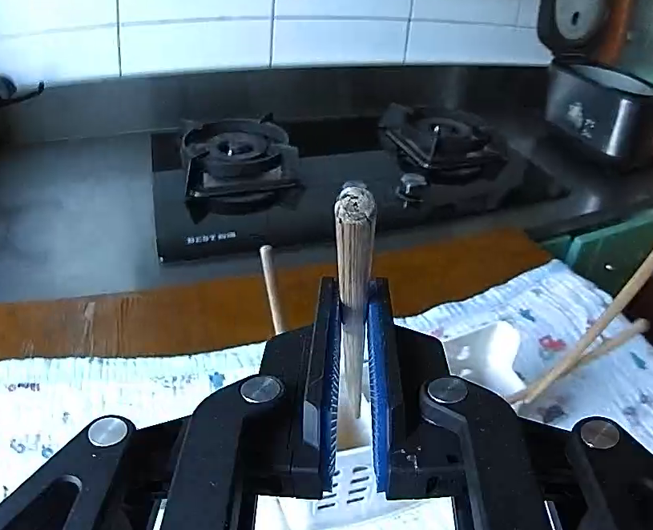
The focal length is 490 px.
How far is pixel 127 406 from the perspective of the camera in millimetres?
452

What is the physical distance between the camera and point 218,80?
96.5 centimetres

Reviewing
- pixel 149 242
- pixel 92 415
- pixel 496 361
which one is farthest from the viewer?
pixel 149 242

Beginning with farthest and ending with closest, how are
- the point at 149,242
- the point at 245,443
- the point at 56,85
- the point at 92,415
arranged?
the point at 56,85, the point at 149,242, the point at 92,415, the point at 245,443

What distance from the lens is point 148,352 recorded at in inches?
20.16

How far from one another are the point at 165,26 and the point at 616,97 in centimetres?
95.5

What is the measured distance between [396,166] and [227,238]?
14.92 inches

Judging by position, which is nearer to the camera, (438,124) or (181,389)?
(181,389)

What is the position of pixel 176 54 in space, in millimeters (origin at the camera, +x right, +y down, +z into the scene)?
(-318, -424, 923)

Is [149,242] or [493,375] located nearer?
[493,375]

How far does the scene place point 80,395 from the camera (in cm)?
45.1

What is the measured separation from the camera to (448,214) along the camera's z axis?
80.4 cm

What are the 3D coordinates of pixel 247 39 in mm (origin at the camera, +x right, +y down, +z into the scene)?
(-173, -467, 953)

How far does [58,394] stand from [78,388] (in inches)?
0.96

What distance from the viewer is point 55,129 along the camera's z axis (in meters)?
0.90

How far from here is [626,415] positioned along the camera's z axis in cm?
45.2

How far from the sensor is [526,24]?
3.719 feet

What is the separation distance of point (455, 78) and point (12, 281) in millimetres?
1063

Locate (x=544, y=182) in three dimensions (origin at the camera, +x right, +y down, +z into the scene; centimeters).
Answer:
(43.4, -15.2, 90.8)

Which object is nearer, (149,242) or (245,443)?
(245,443)

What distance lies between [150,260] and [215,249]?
95 mm

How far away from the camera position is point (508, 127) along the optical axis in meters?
1.12

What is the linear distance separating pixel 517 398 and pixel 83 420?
1.280 ft
